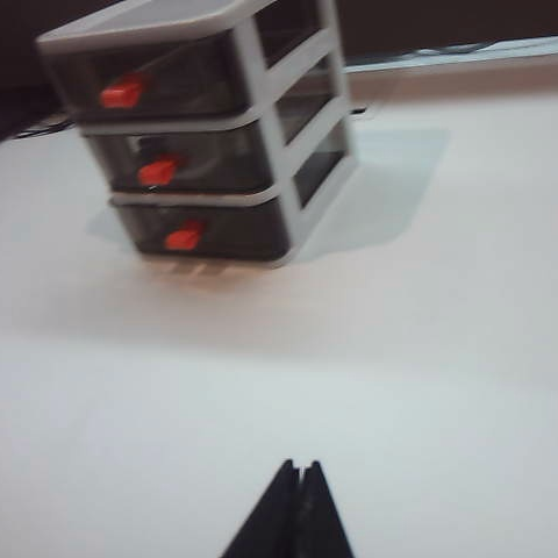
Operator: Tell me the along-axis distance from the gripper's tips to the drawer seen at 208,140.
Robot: It's 0.242 m.
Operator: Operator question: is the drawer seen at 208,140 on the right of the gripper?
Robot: No.
